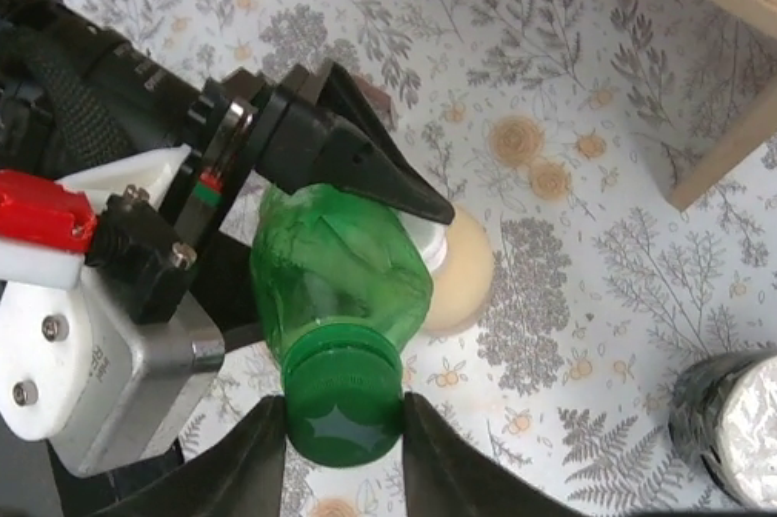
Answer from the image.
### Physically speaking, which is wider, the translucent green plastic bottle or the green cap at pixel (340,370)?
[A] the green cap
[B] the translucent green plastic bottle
[B] the translucent green plastic bottle

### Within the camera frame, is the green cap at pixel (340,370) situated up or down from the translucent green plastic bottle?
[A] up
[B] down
[B] down

